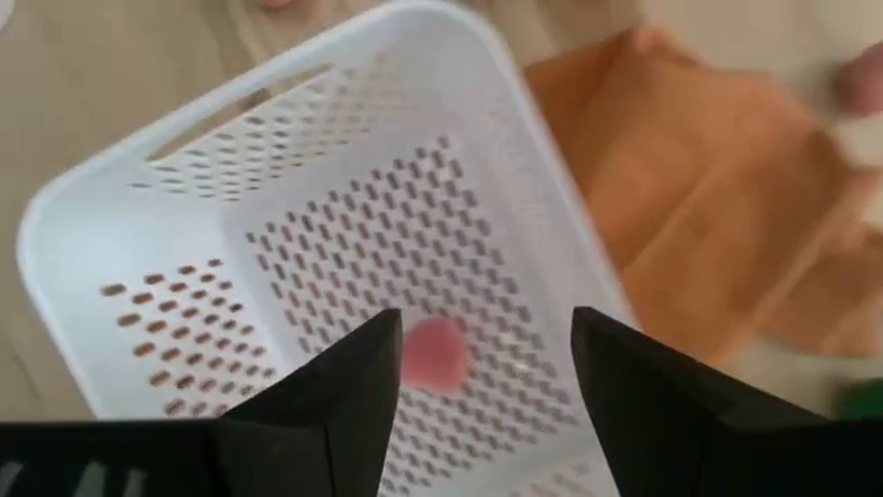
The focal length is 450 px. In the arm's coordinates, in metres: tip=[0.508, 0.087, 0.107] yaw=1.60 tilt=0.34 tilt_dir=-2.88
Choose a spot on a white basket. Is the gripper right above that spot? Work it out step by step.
White basket: at (375, 198)
Spot straight below the gripper: (490, 284)
Offset right in the image ≈ -0.052 m
Offset up in the image ≈ 0.040 m
Image right, in the arm's axes = (cos(yaw), sin(yaw)) = (cos(1.60), sin(1.60)) = (-0.029, 1.000)
Image up, in the arm's axes = (-sin(yaw), cos(yaw)) = (-1.000, -0.029)
Move = offset right * image right + offset up * image up = -0.052 * (-0.029, 1.000) + 0.040 * (-1.000, -0.029) = (-0.038, -0.053) m
Target = tip + move = (0.508, 0.087) + (-0.038, -0.053) = (0.470, 0.034) m
Distance to move = sqrt((-0.038)^2 + (-0.053)^2) = 0.065 m
Lined up (within 0.02 m)? 0.065 >= 0.02, so no
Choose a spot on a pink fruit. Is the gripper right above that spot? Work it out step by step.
Pink fruit: at (436, 359)
Spot straight below the gripper: (490, 284)
Offset right in the image ≈ -0.023 m
Offset up in the image ≈ -0.030 m
Image right, in the arm's axes = (cos(yaw), sin(yaw)) = (cos(1.60), sin(1.60)) = (-0.029, 1.000)
Image up, in the arm's axes = (-sin(yaw), cos(yaw)) = (-1.000, -0.029)
Move = offset right * image right + offset up * image up = -0.023 * (-0.029, 1.000) + (-0.030) * (-1.000, -0.029) = (0.031, -0.022) m
Target = tip + move = (0.508, 0.087) + (0.031, -0.022) = (0.539, 0.065) m
Distance to move = sqrt(0.031^2 + (-0.022)^2) = 0.038 m
Lined up (within 0.02 m)? 0.038 >= 0.02, so no
